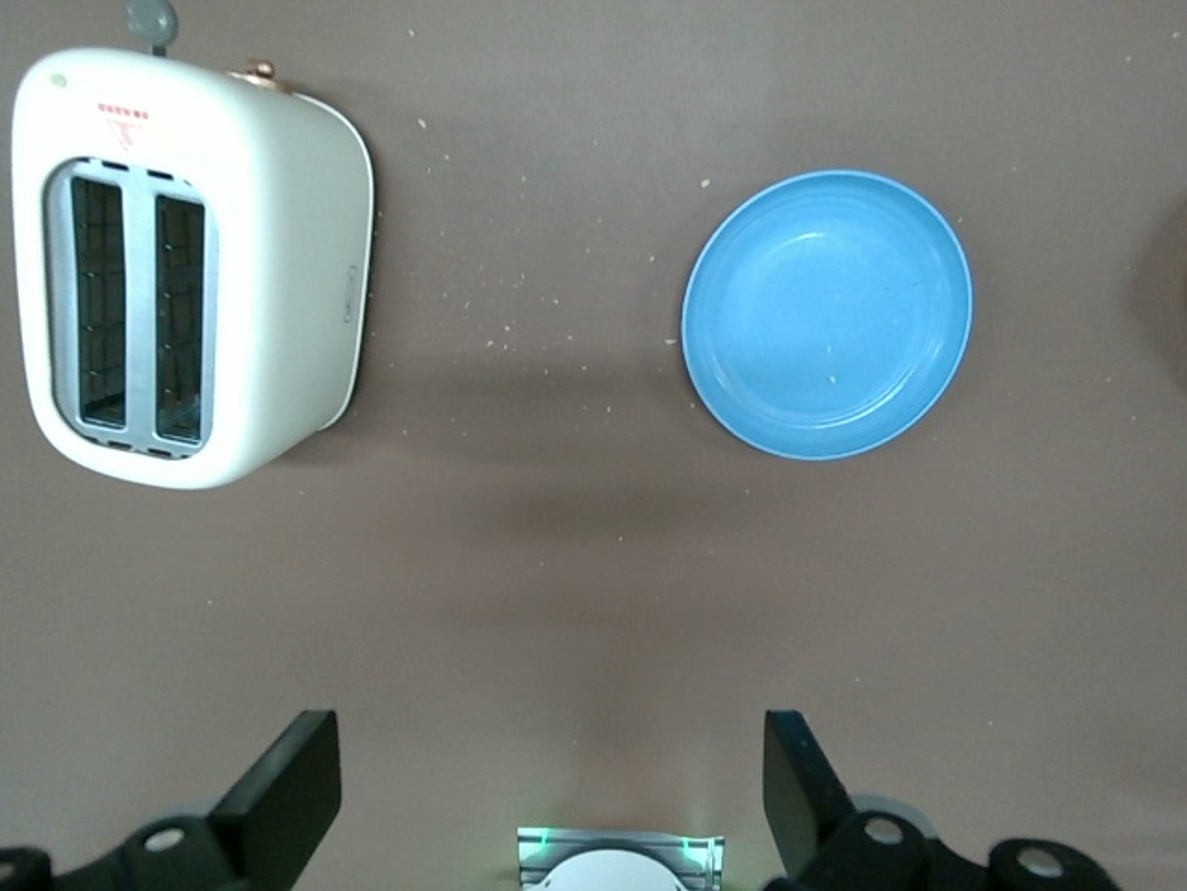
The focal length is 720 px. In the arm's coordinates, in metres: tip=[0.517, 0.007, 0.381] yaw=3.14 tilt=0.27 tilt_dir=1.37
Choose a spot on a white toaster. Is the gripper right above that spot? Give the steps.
White toaster: at (195, 203)
Where the gripper would land: (612, 355)
Error right in the picture ≈ -0.214 m
Error up in the picture ≈ 0.115 m
Picture right, in the arm's axes = (cos(yaw), sin(yaw)) = (cos(3.14), sin(3.14)) = (-1.000, 0.002)
Picture up, in the arm's axes = (-sin(yaw), cos(yaw)) = (-0.002, -1.000)
Move = error right × picture right + error up × picture up = -0.214 × (-1.000, 0.002) + 0.115 × (-0.002, -1.000) = (0.214, -0.115) m
Goal = tip + move = (0.517, 0.007) + (0.214, -0.115) = (0.731, -0.108) m
Length of the move = √(0.214² + (-0.115)²) = 0.243 m
Lined up (within 0.02 m)? 0.243 ≥ 0.02, so no
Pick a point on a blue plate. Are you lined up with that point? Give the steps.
Blue plate: at (829, 296)
Where the gripper would land: (612, 355)
Error right in the picture ≈ 0.154 m
Error up in the picture ≈ 0.041 m
Picture right, in the arm's axes = (cos(yaw), sin(yaw)) = (cos(3.14), sin(3.14)) = (-1.000, 0.002)
Picture up, in the arm's axes = (-sin(yaw), cos(yaw)) = (-0.002, -1.000)
Move = error right × picture right + error up × picture up = 0.154 × (-1.000, 0.002) + 0.041 × (-0.002, -1.000) = (-0.154, -0.041) m
Goal = tip + move = (0.517, 0.007) + (-0.154, -0.041) = (0.363, -0.034) m
Length of the move = √((-0.154)² + (-0.041)²) = 0.159 m
Lined up (within 0.02 m)? 0.159 ≥ 0.02, so no
